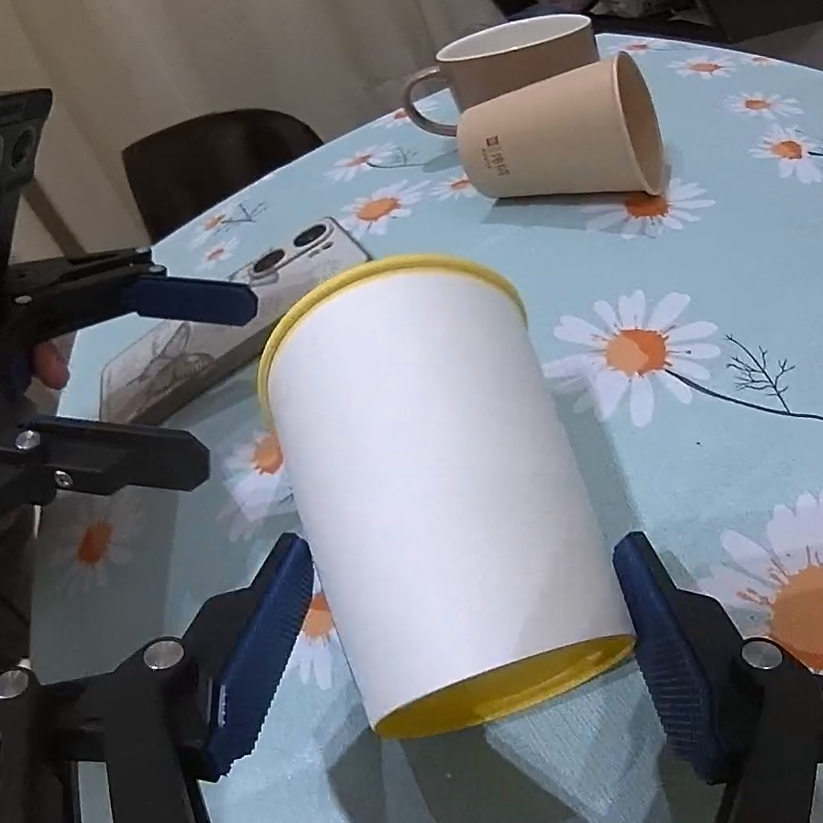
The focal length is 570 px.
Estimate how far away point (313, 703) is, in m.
0.130
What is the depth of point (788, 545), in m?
0.119
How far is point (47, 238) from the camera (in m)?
0.930
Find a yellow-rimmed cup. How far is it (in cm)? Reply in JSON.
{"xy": [468, 583], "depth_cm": 9.0}
